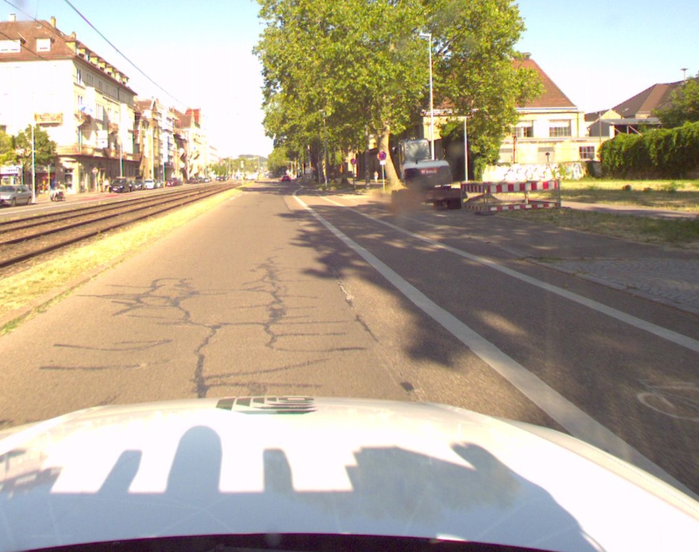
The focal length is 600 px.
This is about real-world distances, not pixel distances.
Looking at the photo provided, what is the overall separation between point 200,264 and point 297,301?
3.38 meters

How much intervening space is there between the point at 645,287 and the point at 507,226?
7906mm

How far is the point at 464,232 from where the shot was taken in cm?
1576

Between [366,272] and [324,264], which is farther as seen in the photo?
[324,264]

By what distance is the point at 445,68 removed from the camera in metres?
39.5

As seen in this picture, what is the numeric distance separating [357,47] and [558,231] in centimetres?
2052

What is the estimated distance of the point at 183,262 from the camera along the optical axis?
1040 centimetres

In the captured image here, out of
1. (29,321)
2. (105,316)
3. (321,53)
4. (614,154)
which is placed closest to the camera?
(29,321)

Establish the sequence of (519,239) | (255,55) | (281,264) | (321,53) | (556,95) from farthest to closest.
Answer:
1. (556,95)
2. (255,55)
3. (321,53)
4. (519,239)
5. (281,264)

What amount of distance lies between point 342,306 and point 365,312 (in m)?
0.40

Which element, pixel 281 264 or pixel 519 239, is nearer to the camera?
pixel 281 264

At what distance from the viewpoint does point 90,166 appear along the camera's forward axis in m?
68.8

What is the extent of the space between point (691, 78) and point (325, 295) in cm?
6131

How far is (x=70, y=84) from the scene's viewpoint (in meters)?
61.3

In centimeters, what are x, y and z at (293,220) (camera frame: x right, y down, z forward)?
(-200, -183, 2019)

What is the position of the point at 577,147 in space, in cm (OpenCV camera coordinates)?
(2387, -1387, 6737)

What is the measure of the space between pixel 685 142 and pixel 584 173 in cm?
1007

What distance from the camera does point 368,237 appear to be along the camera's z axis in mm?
15204

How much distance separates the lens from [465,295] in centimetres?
801

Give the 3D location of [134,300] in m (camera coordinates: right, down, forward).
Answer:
(-2.65, 0.31, 7.15)

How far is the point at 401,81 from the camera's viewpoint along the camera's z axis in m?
34.3

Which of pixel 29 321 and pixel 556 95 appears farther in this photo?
pixel 556 95

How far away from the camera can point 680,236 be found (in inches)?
526
